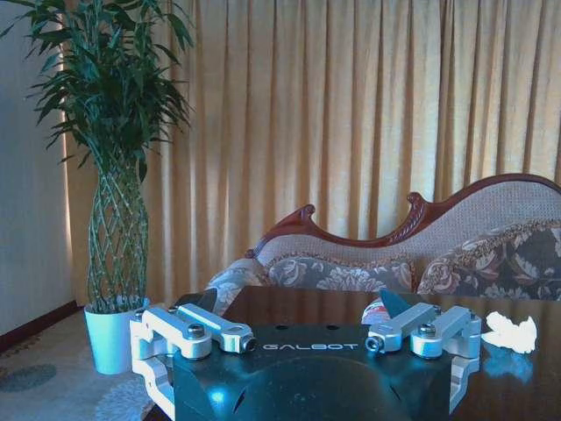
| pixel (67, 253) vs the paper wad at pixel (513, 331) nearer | the paper wad at pixel (513, 331) |
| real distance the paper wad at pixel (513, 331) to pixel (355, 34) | 2.27 m |
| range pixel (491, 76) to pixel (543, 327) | 2.23 m |
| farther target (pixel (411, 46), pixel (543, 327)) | pixel (411, 46) |
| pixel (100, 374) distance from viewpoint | 1.82 m |
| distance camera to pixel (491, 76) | 2.25 m |
